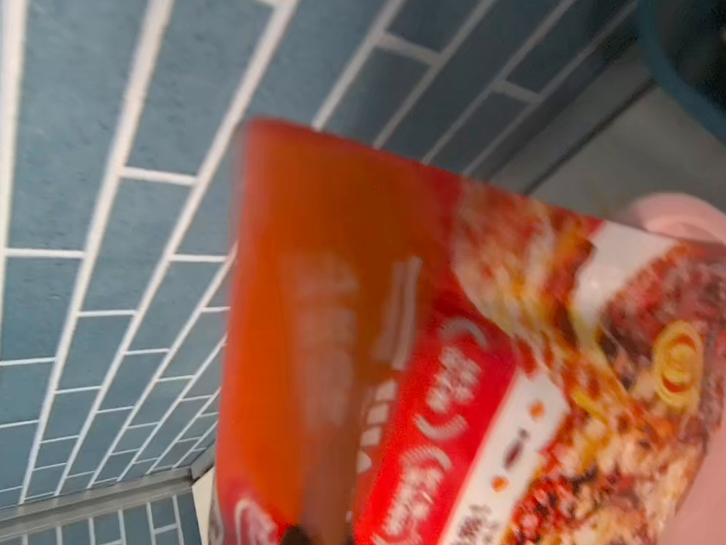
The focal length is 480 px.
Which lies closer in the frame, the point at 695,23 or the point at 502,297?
the point at 502,297

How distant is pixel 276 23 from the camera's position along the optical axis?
0.176 m

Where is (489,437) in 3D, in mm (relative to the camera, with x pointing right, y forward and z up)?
(34, 139, -43)

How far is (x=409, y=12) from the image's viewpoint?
0.194 meters

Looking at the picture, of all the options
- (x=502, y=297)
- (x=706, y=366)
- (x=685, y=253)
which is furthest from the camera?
(x=706, y=366)

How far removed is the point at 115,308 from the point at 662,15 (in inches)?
12.21

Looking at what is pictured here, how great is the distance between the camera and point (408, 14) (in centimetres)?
19.5

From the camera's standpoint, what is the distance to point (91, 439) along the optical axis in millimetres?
469

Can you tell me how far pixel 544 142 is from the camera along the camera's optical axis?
293mm

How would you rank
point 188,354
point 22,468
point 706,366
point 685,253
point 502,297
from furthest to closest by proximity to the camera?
point 22,468, point 188,354, point 706,366, point 685,253, point 502,297

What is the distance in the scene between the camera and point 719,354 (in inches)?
8.25

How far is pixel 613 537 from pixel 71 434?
0.458m

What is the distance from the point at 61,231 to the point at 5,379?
6.71 inches

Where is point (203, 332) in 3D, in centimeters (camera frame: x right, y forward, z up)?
(-12.9, 36.8, -4.5)

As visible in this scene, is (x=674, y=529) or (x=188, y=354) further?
(x=188, y=354)

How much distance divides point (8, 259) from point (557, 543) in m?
0.265

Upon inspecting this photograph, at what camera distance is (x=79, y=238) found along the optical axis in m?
0.228

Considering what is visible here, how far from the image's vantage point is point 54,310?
0.269 m

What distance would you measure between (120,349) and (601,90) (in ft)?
1.139

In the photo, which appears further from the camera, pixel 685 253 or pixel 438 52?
pixel 438 52

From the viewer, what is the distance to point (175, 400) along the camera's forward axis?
46.6 centimetres

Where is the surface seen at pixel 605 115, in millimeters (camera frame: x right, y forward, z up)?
(125, 269, 77)

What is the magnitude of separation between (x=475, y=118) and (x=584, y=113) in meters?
0.060
